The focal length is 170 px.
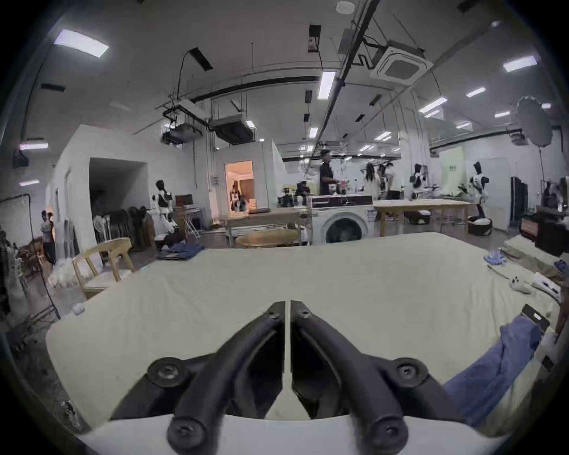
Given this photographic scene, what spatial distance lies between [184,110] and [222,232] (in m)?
3.74

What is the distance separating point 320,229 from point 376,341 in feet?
4.02

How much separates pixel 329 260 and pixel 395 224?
4248 mm

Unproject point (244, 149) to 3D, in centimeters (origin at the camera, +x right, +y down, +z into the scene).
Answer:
(-156.0, -306.6, 600.7)

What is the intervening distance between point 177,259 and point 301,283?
736 millimetres

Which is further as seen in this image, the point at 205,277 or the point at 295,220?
the point at 295,220

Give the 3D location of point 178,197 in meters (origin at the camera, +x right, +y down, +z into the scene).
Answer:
(-3.269, -0.946, 4.495)

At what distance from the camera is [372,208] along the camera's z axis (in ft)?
4.57

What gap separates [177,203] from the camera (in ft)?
14.62

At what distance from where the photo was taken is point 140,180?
358.8 cm

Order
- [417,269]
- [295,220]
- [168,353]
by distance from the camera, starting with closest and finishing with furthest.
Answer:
[168,353] < [417,269] < [295,220]

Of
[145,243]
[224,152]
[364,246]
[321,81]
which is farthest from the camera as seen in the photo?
[224,152]

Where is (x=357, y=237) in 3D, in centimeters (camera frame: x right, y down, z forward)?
(68.7, 8.5, 149.1)

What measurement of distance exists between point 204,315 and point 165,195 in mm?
3653

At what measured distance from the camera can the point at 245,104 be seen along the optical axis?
589.7 centimetres

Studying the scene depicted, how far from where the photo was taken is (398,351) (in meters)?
0.23

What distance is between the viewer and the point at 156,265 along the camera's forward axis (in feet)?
2.52

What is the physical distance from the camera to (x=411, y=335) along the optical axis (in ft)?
0.83

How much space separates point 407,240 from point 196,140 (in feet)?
22.47

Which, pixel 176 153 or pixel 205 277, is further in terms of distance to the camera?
pixel 176 153

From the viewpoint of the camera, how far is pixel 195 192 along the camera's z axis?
559.1 cm

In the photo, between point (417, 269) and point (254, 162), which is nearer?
point (417, 269)

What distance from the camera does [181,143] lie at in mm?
5073
